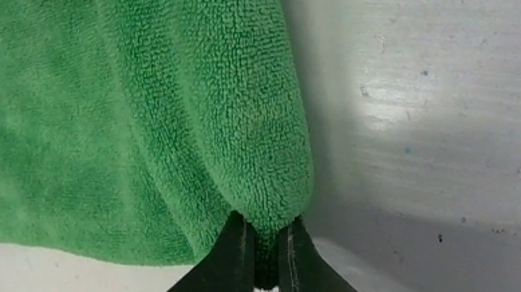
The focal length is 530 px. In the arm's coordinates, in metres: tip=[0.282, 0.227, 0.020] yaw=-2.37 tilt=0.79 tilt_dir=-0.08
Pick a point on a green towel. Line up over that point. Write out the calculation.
Green towel: at (62, 46)
Spot straight below the gripper: (287, 212)
Error right in the image ≈ -0.090 m
Error up in the image ≈ 0.045 m
Image right, in the arm's axes = (cos(yaw), sin(yaw)) = (cos(-2.37), sin(-2.37)) = (-0.717, -0.697)
Image up, in the arm's axes = (-sin(yaw), cos(yaw)) = (0.697, -0.717)
Move = error right × image right + error up × image up = -0.090 × (-0.717, -0.697) + 0.045 × (0.697, -0.717) = (0.096, 0.030) m
New position = tip + move = (0.282, 0.227) + (0.096, 0.030) = (0.378, 0.257) m
Distance to move = √(0.096² + 0.030²) = 0.101 m
Lined up before the move (within 0.02 m)? 0.101 ≥ 0.02, so no
